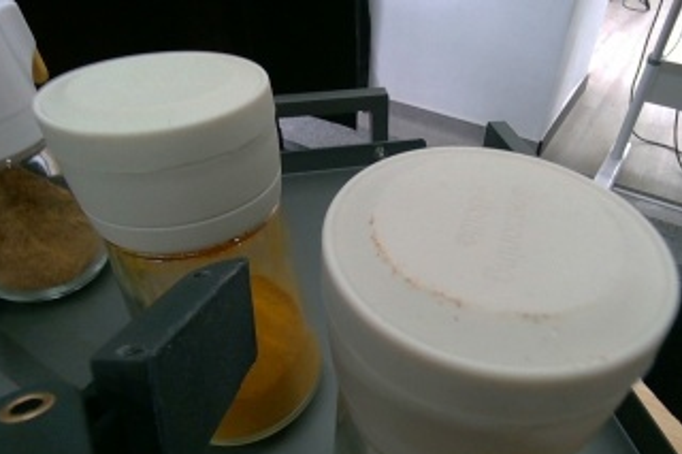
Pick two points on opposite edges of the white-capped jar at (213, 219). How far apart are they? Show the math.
True size ≈ 12.4 cm
Opposite edges: (130, 55), (306, 403)
Size in pixels = sqrt((306 - 130)^2 + (403 - 55)^2) = 390 px
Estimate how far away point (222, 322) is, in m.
0.081
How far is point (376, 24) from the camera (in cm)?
201.3
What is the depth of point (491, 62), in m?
1.931
